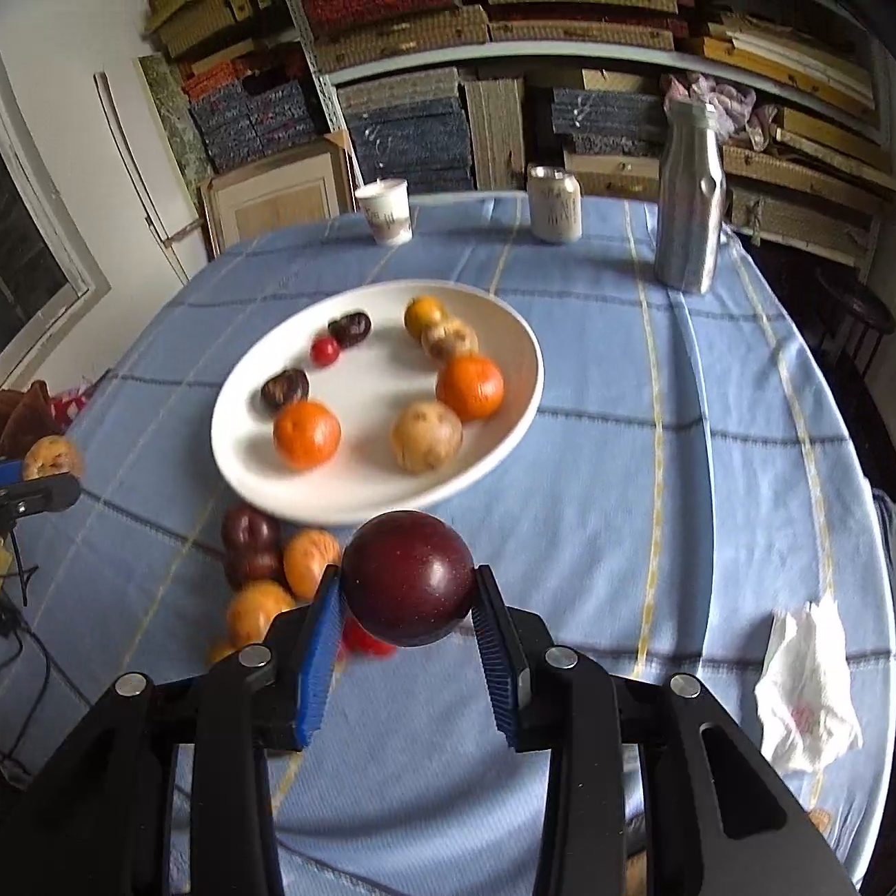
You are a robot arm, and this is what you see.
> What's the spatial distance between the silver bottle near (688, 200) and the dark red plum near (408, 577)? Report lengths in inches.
17.0 in.
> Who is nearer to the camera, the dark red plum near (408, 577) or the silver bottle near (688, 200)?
The dark red plum.
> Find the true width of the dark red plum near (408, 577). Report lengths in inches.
1.4 in.
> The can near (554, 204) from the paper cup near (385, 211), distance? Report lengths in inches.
8.7 in.
